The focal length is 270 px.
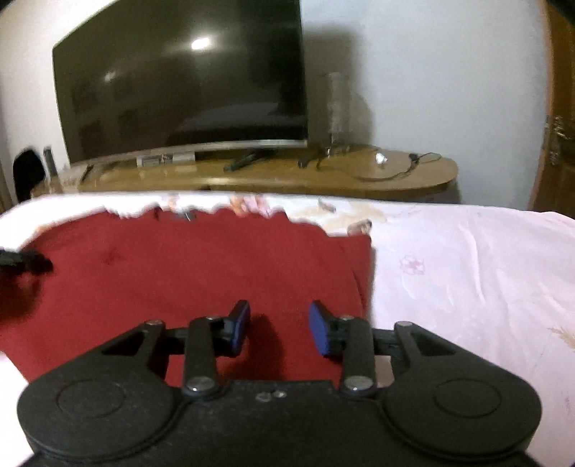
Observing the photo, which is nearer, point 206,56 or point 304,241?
point 304,241

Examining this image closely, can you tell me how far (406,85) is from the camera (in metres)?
0.733

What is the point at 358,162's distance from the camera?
2.448 ft

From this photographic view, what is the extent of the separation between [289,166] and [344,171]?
0.160 metres

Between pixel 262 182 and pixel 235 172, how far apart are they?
11.8cm

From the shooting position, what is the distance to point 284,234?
219 mm

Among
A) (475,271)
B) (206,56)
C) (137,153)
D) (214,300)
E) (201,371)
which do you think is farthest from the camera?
(137,153)

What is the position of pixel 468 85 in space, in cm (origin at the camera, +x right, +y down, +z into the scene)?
(65.0, -57.2, 65.0)

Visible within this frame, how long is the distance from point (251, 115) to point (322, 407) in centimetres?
78.5

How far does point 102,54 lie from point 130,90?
243 mm

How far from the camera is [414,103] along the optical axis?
763mm

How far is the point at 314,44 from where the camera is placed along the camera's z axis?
0.733 m

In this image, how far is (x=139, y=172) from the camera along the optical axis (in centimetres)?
87.8

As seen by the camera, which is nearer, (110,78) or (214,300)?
(214,300)

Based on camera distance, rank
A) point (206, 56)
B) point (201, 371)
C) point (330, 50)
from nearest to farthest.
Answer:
point (201, 371), point (206, 56), point (330, 50)

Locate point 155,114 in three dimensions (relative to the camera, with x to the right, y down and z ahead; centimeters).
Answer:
(-45.1, -45.2, 75.2)

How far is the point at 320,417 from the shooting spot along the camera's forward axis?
46 millimetres

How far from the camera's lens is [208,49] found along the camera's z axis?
0.601 m

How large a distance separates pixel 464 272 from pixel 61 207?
26.39 inches

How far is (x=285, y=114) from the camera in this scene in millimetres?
686

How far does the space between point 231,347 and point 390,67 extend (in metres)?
0.980

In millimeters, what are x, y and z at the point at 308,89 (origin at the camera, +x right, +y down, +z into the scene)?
(72, -502, 744)

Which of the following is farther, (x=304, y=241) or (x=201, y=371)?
(x=304, y=241)
